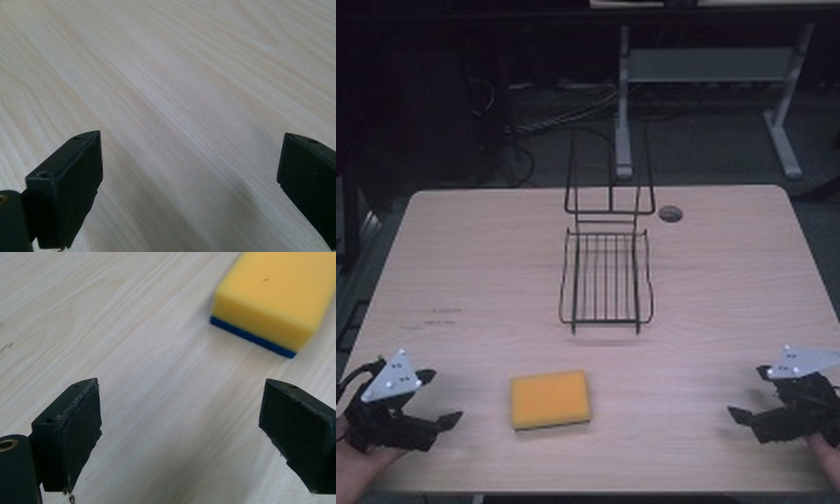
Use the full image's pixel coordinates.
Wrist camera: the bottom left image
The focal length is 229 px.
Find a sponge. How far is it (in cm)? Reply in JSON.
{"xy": [278, 294], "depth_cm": 15.0}
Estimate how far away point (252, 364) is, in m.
0.169
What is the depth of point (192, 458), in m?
0.145
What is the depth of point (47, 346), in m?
0.191
